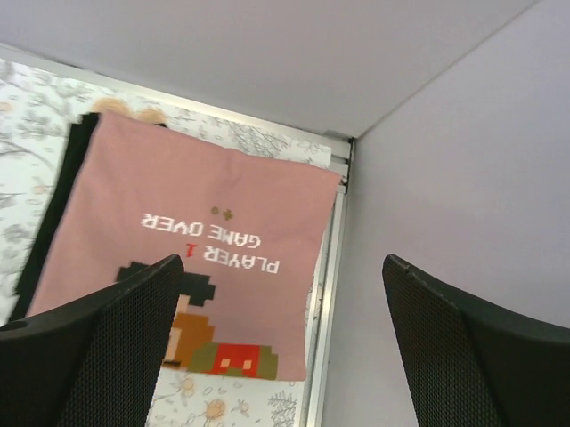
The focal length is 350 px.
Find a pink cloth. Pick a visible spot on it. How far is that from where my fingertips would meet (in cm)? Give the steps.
Where the fingertips would meet: pixel (282, 262), depth ≈ 14.9 cm
Pink cloth: pixel (149, 178), depth ≈ 33.4 cm
Ahead = object depth - fingertip depth = 33.4 - 14.9 = 18.5 cm
Right of the fingertips ≈ -12.9 cm
Down from the fingertips ≈ -5.6 cm
Distance = √(ahead² + right² + down²) = √(18.5² + (-12.9)² + (-5.6)²) = 23.2 cm
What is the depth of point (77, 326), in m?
0.075
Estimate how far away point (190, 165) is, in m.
0.347
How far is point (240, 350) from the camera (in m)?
0.323
